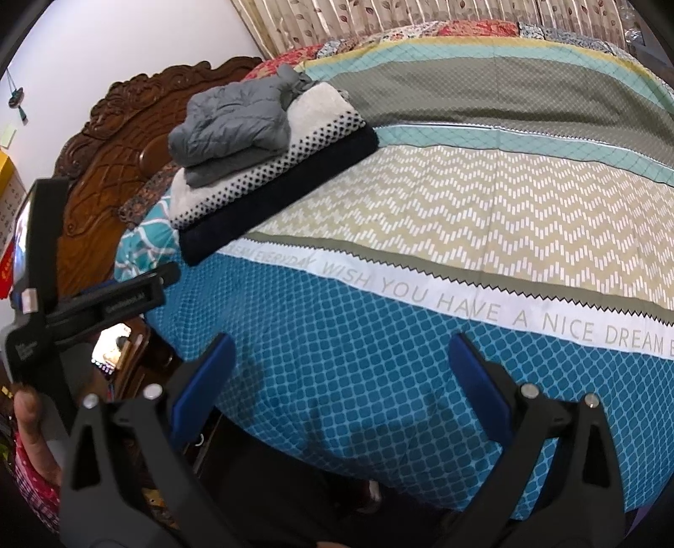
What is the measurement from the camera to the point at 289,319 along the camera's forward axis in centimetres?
29.1

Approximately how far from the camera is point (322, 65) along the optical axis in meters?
0.612

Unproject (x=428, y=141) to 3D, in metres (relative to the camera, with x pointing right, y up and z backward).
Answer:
(0.167, 0.241, -0.430)

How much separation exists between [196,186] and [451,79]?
0.578 metres

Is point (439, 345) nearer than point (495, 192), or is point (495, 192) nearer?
point (439, 345)

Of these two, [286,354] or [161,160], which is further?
[161,160]

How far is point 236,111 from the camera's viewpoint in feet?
1.237

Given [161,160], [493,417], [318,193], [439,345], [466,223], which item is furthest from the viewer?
[161,160]

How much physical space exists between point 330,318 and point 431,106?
18.55 inches

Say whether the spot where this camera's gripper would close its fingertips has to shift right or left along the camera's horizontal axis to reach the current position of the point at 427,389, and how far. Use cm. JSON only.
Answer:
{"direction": "right", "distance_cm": 7.2}

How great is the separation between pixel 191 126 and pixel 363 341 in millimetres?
447

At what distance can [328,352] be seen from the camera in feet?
0.816

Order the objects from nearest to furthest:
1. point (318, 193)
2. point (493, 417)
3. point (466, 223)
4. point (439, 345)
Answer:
point (493, 417)
point (439, 345)
point (466, 223)
point (318, 193)

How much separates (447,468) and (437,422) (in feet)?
0.136

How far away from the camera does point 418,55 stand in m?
0.450

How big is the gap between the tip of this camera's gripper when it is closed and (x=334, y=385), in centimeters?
12.0

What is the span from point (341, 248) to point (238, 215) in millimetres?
236

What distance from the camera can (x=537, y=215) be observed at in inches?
9.64

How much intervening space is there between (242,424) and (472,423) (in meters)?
0.226

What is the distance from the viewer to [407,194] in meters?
0.352

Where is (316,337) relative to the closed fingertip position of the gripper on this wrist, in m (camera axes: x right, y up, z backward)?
(-0.027, -0.035, -0.134)

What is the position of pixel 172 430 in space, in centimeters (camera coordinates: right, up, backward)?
(-5.4, -5.2, -5.8)

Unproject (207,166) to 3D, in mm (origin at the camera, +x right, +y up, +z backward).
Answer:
(-246, 187, -407)

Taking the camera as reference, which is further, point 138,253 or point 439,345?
point 138,253

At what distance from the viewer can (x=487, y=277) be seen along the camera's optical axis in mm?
233

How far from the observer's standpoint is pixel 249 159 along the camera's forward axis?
41.3cm

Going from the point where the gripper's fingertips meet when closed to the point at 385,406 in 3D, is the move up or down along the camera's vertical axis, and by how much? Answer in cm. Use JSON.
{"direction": "down", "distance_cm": 8.0}
